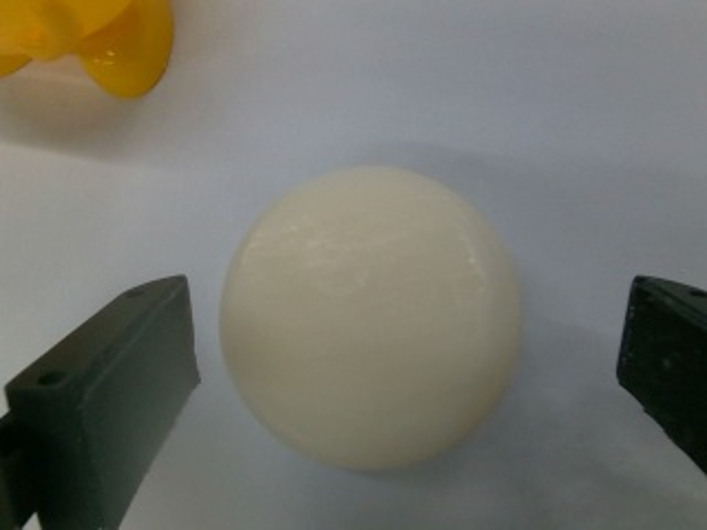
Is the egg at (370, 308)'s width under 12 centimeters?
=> Yes
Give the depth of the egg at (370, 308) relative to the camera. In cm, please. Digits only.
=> 9.6
